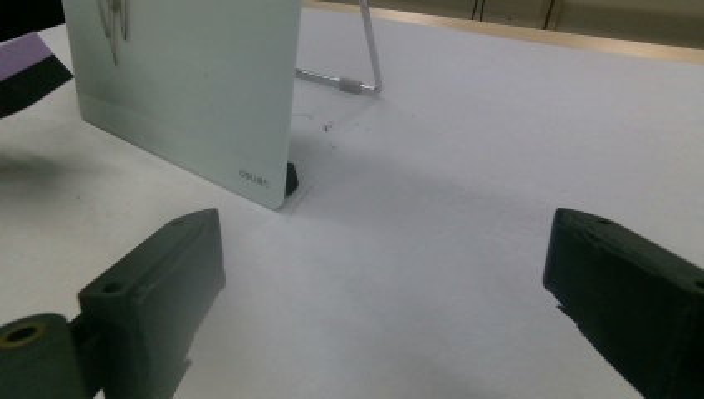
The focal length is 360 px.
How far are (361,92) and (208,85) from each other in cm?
13.6

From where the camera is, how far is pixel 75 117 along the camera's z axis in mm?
294

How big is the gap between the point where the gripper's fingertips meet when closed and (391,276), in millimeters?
63

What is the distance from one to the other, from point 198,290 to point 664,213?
23.0 centimetres

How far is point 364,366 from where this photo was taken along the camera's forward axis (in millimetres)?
138

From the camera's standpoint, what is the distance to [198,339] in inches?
5.81

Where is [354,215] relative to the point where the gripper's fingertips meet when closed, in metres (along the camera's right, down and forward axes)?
(-0.007, 0.002, 0.086)

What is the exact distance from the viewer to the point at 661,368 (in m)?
0.066

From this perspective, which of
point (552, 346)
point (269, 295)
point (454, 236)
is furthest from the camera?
point (454, 236)

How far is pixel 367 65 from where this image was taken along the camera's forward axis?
13.47 inches

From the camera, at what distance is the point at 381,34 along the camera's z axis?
1.312ft

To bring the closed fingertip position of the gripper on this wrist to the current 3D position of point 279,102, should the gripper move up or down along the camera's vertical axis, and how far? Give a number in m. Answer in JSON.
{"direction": "up", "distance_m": 0.054}

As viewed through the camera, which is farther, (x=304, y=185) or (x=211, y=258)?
(x=304, y=185)

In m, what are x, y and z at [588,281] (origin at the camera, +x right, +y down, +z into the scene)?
(0.054, 0.019, 0.082)

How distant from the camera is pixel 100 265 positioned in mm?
179

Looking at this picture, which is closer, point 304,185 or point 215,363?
point 215,363

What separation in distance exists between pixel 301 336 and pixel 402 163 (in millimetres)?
125

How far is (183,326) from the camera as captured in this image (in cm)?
7.0

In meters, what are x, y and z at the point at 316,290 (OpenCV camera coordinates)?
(-0.016, 0.041, 0.164)

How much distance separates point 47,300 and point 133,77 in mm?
144

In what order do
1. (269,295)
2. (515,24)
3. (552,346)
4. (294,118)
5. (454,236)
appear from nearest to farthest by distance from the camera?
(552,346), (269,295), (454,236), (294,118), (515,24)

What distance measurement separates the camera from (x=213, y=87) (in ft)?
0.652

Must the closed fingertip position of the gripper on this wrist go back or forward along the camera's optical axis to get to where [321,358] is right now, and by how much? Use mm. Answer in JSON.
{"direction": "forward", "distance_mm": 28}

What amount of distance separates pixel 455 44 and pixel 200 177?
0.288 metres

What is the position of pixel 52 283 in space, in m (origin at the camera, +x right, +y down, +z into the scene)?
(-0.144, 0.040, 0.172)

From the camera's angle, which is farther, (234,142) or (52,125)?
(52,125)

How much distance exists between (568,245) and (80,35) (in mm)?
323
